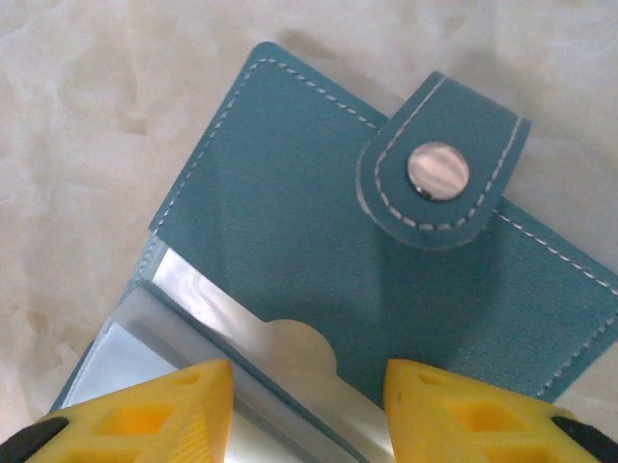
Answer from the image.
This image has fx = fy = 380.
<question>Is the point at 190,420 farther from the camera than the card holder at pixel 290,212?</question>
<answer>no</answer>
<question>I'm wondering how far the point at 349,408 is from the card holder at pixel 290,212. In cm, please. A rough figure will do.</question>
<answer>around 5 cm</answer>
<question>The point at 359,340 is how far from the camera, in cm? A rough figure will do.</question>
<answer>around 9 cm</answer>
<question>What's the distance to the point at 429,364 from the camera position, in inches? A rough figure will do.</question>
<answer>around 3 in</answer>
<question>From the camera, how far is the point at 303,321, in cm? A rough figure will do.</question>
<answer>around 9 cm</answer>
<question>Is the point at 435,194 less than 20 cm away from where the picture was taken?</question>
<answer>yes</answer>
